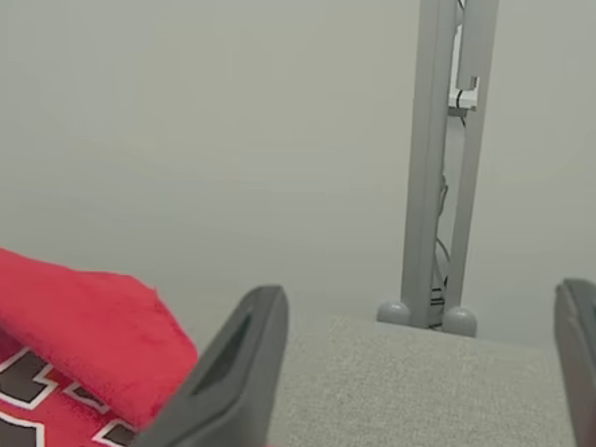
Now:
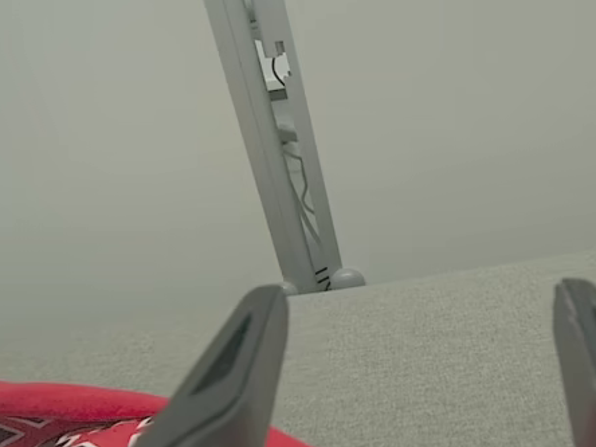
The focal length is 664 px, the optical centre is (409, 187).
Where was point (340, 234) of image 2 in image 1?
[467, 277]
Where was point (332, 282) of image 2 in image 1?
[444, 319]
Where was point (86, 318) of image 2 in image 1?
[207, 272]
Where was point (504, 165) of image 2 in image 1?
out of view
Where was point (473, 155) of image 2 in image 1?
out of view
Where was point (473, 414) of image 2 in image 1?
out of view
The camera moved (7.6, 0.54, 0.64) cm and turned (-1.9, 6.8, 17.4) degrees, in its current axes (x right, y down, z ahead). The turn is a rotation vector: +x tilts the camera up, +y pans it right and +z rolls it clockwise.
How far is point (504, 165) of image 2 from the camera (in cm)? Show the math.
Match in image 1: out of view, so can't triangulate
Depth: about 70.6 cm
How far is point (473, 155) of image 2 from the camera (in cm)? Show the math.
Match in image 1: out of view, so can't triangulate
Depth: about 70.2 cm
